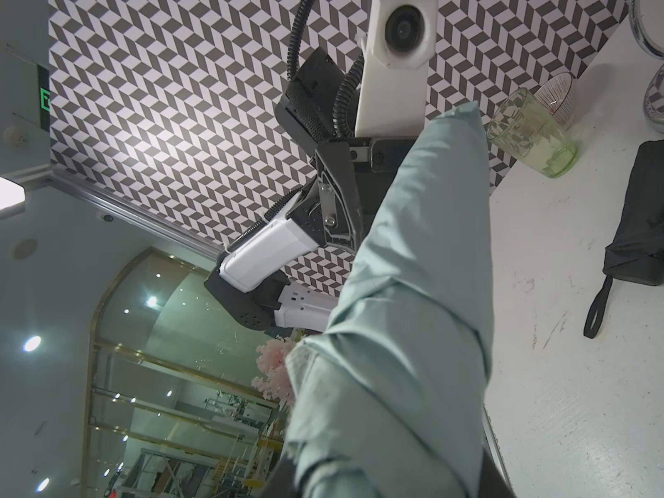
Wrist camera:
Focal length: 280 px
How far away from the viewer does the spot at 124,76 sit?
62.6 centimeters
What distance is the spot at 638,430 from the camera at?
21.1 centimeters
Is the spot at 155,28 less than 80 centimeters away from where the picture was taken?
yep
Based on this photo, what's the distance between the spot at 155,28 and the spot at 124,76?
11.8 centimeters
Which is further into the scene, the spot at 548,28 or the spot at 512,376?
the spot at 548,28
